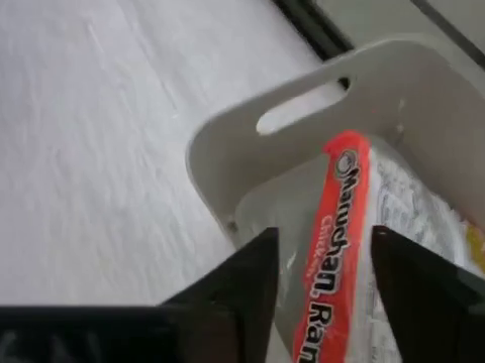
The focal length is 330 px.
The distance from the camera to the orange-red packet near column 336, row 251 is five inches.
